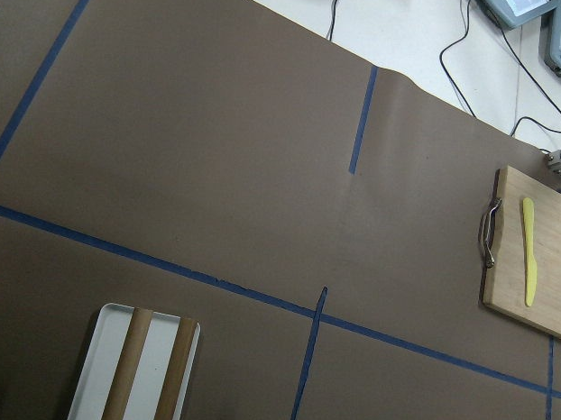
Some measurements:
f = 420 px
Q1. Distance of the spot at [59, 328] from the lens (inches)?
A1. The z-distance from the camera to the spot at [59, 328] is 16.6 inches.

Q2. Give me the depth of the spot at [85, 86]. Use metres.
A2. The distance between the lens and the spot at [85, 86] is 0.491 metres.

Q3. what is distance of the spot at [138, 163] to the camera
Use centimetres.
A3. From the viewpoint of this photo, the spot at [138, 163] is 49.1 centimetres away.

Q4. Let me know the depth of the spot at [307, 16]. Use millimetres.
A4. The spot at [307, 16] appears at a camera distance of 770 millimetres.

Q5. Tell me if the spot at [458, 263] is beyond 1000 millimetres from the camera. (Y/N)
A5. N.

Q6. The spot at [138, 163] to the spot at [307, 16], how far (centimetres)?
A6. The spot at [138, 163] and the spot at [307, 16] are 46.2 centimetres apart.

